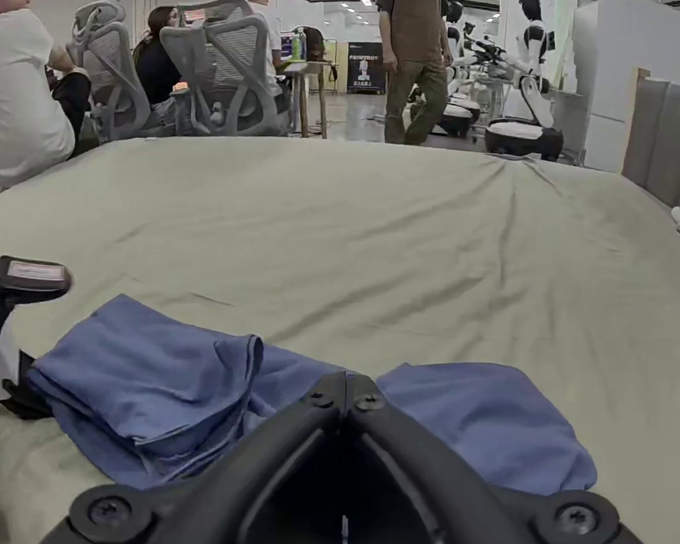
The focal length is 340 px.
Could you check if the spot at pixel (215, 167) is closer to the camera than 0.4 m?
A) Yes
B) No
-> B)
What's the depth of the spot at pixel (86, 61) in this frame?
A) 1.10 m
B) 2.19 m
C) 0.55 m
D) 0.28 m
-> A)
Is the spot at pixel (349, 22) out past 12 m from the camera?
A) No
B) Yes
-> A)
